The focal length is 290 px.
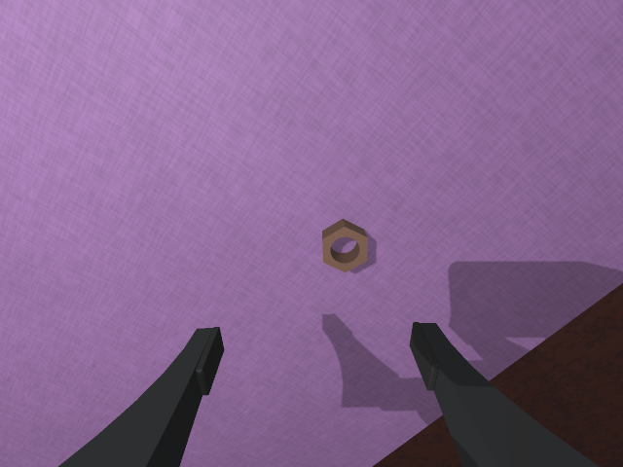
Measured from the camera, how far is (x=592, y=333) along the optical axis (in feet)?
4.44

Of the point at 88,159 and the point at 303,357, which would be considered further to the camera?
the point at 303,357

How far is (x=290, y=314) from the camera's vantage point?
7.94 inches

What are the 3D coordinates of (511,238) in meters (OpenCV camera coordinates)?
(0.122, 0.003, 0.177)

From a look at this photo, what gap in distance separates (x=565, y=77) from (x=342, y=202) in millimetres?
126

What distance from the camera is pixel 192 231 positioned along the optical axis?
7.06 inches

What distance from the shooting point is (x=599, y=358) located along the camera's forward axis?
1.41 m

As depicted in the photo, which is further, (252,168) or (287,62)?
(252,168)

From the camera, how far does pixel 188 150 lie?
0.528 ft

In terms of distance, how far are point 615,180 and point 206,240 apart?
24.0 centimetres

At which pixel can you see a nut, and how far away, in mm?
(350, 256), 176 mm

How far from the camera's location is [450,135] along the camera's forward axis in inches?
6.11

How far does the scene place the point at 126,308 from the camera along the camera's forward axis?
0.665ft

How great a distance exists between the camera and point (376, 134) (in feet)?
0.51

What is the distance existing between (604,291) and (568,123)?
4.64 inches

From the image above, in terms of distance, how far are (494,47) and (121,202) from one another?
217 mm

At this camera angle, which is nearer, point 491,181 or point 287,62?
point 287,62

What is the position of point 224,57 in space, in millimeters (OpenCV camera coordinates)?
(-43, -87, 144)
